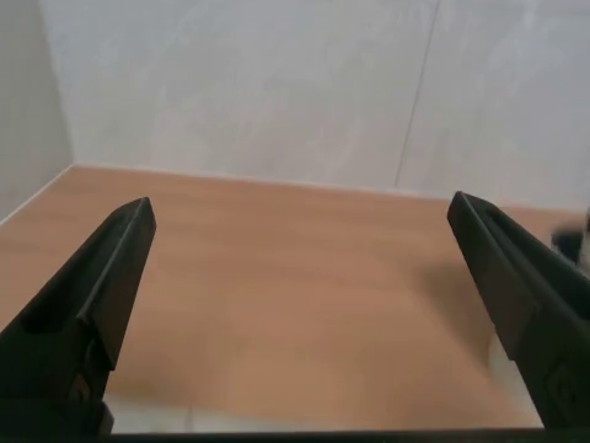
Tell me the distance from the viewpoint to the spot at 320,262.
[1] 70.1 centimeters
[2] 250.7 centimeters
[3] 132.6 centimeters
[1] 70.1 centimeters

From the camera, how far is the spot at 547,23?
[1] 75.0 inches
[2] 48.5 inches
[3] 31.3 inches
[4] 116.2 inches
[3] 31.3 inches

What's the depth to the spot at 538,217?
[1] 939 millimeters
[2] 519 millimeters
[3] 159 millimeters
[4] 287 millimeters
[1] 939 millimeters

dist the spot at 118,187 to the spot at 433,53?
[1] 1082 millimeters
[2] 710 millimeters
[2] 710 millimeters

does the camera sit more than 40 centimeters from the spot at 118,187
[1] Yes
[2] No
[1] Yes

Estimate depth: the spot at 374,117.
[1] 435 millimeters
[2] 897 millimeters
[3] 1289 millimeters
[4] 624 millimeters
[2] 897 millimeters

